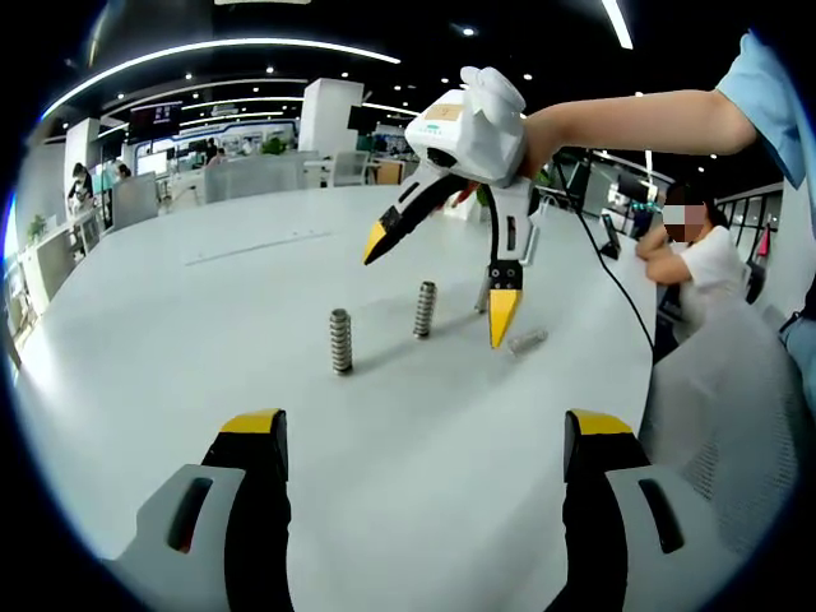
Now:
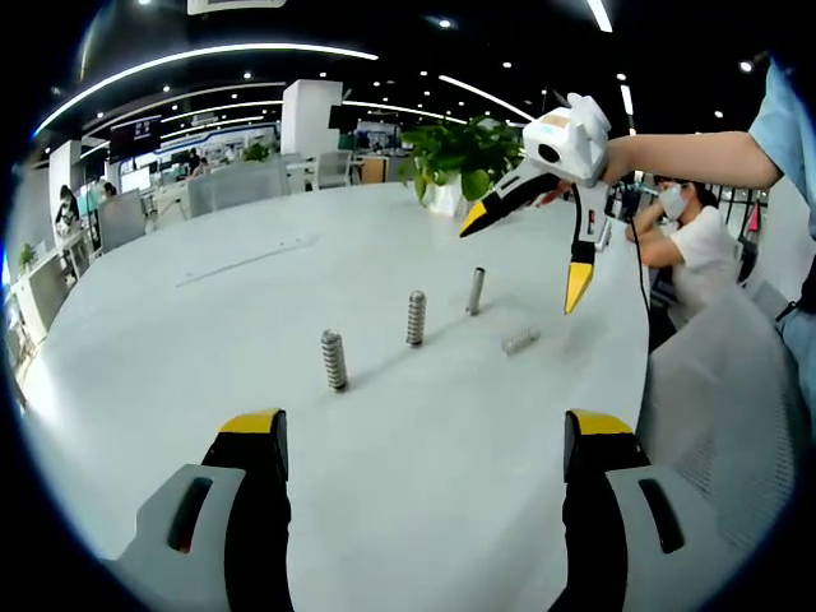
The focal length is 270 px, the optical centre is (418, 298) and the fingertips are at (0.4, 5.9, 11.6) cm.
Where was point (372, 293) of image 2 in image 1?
[382, 285]
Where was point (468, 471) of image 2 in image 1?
[468, 464]
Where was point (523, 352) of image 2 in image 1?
[529, 351]
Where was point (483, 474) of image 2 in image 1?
[483, 469]
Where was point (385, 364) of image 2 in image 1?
[391, 352]
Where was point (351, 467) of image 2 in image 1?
[351, 451]
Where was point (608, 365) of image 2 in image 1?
[611, 370]
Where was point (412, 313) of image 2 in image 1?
[422, 302]
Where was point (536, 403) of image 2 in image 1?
[538, 404]
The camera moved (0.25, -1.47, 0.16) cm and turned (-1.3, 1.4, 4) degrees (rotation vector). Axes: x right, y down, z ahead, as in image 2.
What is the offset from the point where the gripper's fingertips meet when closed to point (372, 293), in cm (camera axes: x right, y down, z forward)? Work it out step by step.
In image 1: (382, 285)
Lens distortion: too large to triangulate
Depth ≈ 34.5 cm
Right of the camera = (x - centre x) × depth / focal length = (372 - 418) × 34.5 / 270 = -5.9 cm
Down from the camera = (y - centre y) × depth / focal length = (293 - 298) × 34.5 / 270 = -0.6 cm
Offset = (right, down, depth) - fingertips = (-5.9, -0.6, 34.5) - (0.4, 5.9, 11.6) = (-6.3, -6.5, 22.9) cm
Would closing now pinch that exact spot? no
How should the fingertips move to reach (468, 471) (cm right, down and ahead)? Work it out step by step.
In image 1: (468, 464)
Lens distortion: too large to triangulate
Depth ≈ 15.4 cm
Right of the camera ≈ 3.4 cm
Down from the camera ≈ 11.7 cm
Offset = (right, down, depth) - fingertips = (3.4, 11.7, 15.4) - (0.4, 5.9, 11.6) = (3.0, 5.8, 3.8) cm
Would closing now pinch that exact spot? no
